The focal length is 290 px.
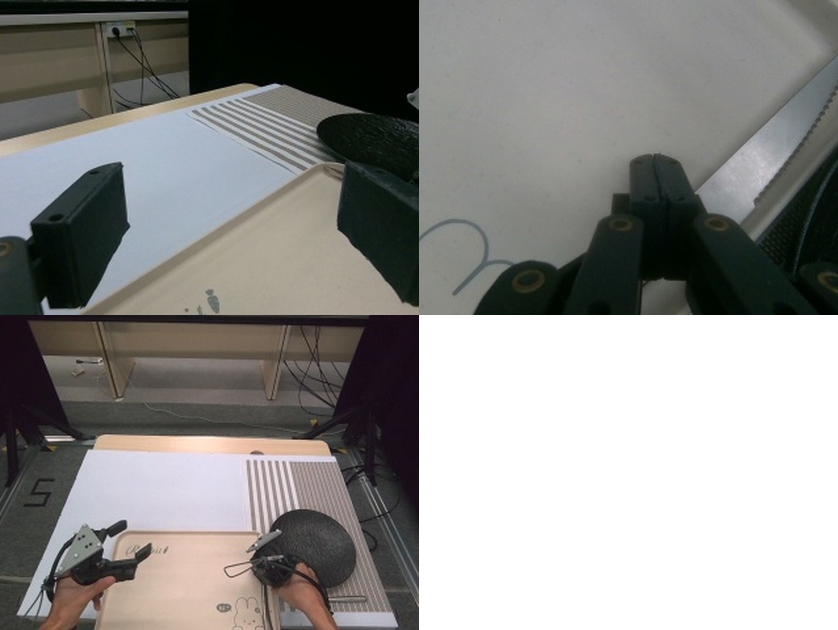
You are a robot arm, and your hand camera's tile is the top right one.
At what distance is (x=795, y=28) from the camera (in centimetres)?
12.1

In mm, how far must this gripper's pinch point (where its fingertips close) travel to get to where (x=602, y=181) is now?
18

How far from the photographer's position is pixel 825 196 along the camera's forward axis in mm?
95

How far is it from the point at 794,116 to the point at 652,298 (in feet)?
0.290

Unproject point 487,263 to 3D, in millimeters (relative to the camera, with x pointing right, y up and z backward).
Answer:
(-54, -40, -108)

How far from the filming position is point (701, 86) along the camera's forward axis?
0.386 feet

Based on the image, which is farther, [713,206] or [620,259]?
[713,206]

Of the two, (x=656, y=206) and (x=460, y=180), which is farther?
(x=460, y=180)

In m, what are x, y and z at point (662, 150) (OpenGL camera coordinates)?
(0.014, 0.003, -0.115)

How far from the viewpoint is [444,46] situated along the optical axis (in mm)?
116

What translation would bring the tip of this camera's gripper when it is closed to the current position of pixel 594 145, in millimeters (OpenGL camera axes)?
(-22, 11, -2)

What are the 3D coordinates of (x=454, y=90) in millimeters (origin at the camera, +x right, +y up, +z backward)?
(-70, 27, -114)

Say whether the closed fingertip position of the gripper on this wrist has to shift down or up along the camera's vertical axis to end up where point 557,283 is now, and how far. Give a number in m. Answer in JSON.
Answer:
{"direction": "down", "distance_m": 0.017}

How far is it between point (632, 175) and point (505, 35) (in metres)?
0.083

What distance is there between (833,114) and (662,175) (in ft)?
0.260

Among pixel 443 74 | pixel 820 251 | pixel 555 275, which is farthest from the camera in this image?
pixel 443 74

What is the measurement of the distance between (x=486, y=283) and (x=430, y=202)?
3.8 cm

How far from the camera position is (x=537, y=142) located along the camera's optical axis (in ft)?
0.372

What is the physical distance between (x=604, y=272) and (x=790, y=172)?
8.8 centimetres

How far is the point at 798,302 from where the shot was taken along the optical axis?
0.153ft

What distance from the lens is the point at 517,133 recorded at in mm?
114

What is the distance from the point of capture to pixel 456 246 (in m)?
0.108

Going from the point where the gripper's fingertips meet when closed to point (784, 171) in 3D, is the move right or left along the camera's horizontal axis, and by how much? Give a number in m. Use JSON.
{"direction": "right", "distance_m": 0.053}

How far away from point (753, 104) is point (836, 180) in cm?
4.1

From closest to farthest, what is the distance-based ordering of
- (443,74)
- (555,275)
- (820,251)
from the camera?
(555,275)
(820,251)
(443,74)

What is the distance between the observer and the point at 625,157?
0.114m

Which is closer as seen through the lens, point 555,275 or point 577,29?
point 555,275
